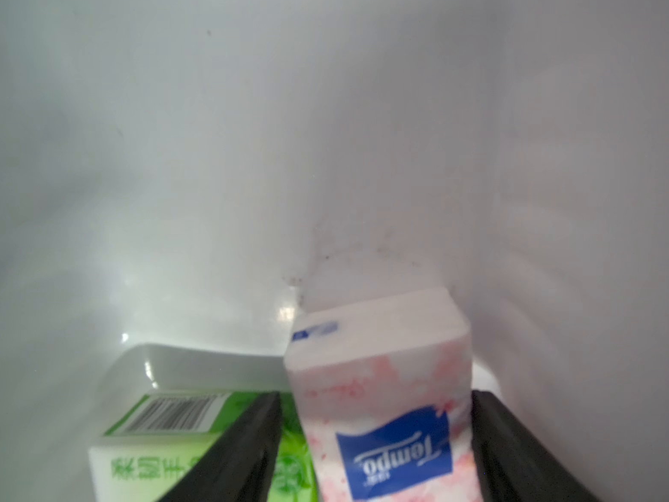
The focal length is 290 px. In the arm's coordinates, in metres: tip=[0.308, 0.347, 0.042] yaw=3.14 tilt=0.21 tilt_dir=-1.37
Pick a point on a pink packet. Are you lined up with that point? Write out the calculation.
Pink packet: pixel (392, 450)
Going straight down, the gripper lands at: (371, 413)
Offset right in the image ≈ 0.006 m
Offset up in the image ≈ -0.002 m
Image right, in the arm's axes = (cos(yaw), sin(yaw)) = (cos(3.14), sin(3.14)) = (-1.000, 0.002)
Image up, in the arm's axes = (-sin(yaw), cos(yaw)) = (-0.002, -1.000)
Move = offset right × image right + offset up × image up = 0.006 × (-1.000, 0.002) + (-0.002) × (-0.002, -1.000) = (-0.006, 0.002) m
Target = tip + move = (0.308, 0.347) + (-0.006, 0.002) = (0.302, 0.349) m
Distance to move = √((-0.006)² + 0.002²) = 0.006 m
Lined up (within 0.02 m)? 0.006 < 0.02, so yes
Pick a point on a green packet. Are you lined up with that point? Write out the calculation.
Green packet: pixel (161, 433)
Going straight down, the gripper lands at: (371, 413)
Offset right in the image ≈ -0.067 m
Offset up in the image ≈ -0.004 m
Image right, in the arm's axes = (cos(yaw), sin(yaw)) = (cos(3.14), sin(3.14)) = (-1.000, 0.002)
Image up, in the arm's axes = (-sin(yaw), cos(yaw)) = (-0.002, -1.000)
Move = offset right × image right + offset up × image up = -0.067 × (-1.000, 0.002) + (-0.004) × (-0.002, -1.000) = (0.067, 0.004) m
Target = tip + move = (0.308, 0.347) + (0.067, 0.004) = (0.375, 0.351) m
Distance to move = √(0.067² + 0.004²) = 0.067 m
Lined up (within 0.02 m)? 0.067 ≥ 0.02, so no
